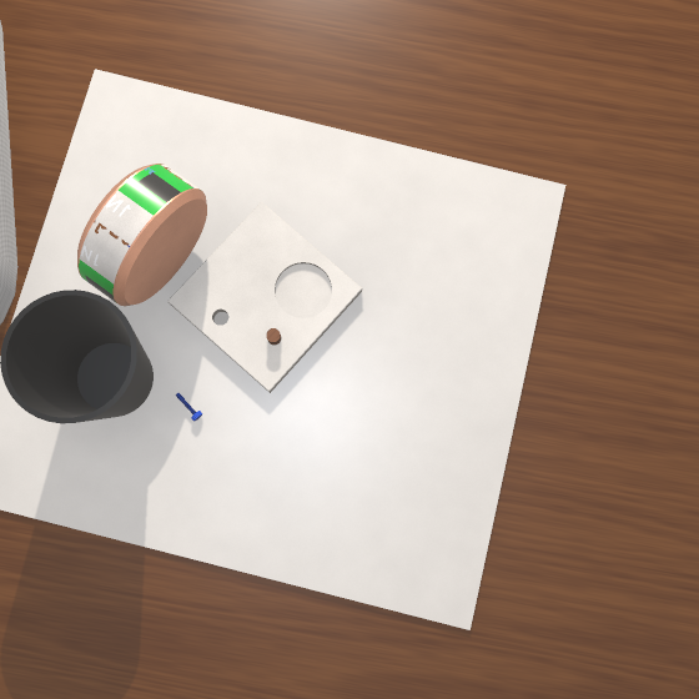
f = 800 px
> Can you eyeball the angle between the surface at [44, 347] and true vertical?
About 7 deg.
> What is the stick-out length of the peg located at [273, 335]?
About 11 mm.
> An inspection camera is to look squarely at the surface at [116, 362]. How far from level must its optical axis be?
About 90 deg.
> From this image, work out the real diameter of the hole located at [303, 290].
About 37 mm.
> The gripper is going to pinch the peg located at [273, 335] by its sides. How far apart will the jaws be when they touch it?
About 9 mm.
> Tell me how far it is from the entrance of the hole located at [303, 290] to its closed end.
About 3 mm.
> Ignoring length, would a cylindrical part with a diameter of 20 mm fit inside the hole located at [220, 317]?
No.
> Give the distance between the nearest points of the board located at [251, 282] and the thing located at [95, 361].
About 32 mm.
